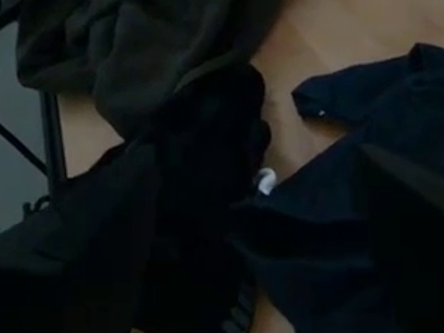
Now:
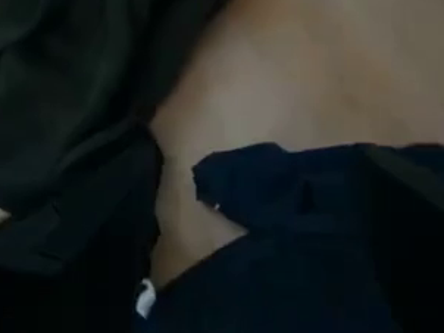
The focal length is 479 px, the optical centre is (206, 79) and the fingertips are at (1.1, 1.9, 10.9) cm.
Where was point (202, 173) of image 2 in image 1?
[301, 94]
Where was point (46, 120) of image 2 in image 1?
[158, 56]
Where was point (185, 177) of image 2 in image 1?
[286, 101]
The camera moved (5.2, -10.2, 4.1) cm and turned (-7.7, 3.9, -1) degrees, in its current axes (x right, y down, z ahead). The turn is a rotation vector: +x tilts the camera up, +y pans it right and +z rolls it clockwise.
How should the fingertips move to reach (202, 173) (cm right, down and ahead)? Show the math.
In image 1: (301, 94)
Lens distortion: small
With the camera's turn undone = (301, 94) rotated by (7.7, -3.9, 1) degrees = (268, 31)
Shift in y = 31 - 173 = -142 px
Pixels from centre = 31 - 79 = -48 px
Depth = (focal length · move down - pixels from centre · move ahead) / shift = (479 · (-10.2) - (-48) · 4.1) / (-142) = (-4885.8 - (-196.8)) / (-142) = -4689 / (-142) = 33.0 cm
Right of the camera = (x - centre x) · depth / focal length = (202 - 206) · 33.0 / 479 = -0.3 cm
Down from the camera = (y - centre y) · depth / focal length = (173 - 79) · 33.0 / 479 = 6.5 cm
Offset = (right, down, depth) - fingertips = (-0.3, 6.5, 33.0) - (1.1, 1.9, 10.9) = (-1.4, 4.6, 22.1) cm
Is that point where the fingertips would close? no
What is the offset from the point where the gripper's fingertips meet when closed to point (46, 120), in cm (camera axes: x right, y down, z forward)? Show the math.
In image 1: (158, 56)
Lens distortion: small
With the camera's turn undone = (158, 56) rotated by (7.7, -3.9, 1) degrees = (125, -11)
Shift in y = -11 - 120 = -131 px
Pixels from centre = -11 - 79 = -90 px
Depth = (focal length · move down - pixels from centre · move ahead) / shift = (479 · (-10.2) - (-90) · 4.1) / (-131) = (-4885.8 - (-369)) / (-131) = -4516.8 / (-131) = 34.5 cm
Right of the camera = (x - centre x) · depth / focal length = (46 - 206) · 34.5 / 479 = -11.5 cm
Down from the camera = (y - centre y) · depth / focal length = (120 - 79) · 34.5 / 479 = 3.0 cm
Offset = (right, down, depth) - fingertips = (-11.5, 3.0, 34.5) - (1.1, 1.9, 10.9) = (-12.6, 1.1, 23.6) cm
Is that point where the fingertips would close? no
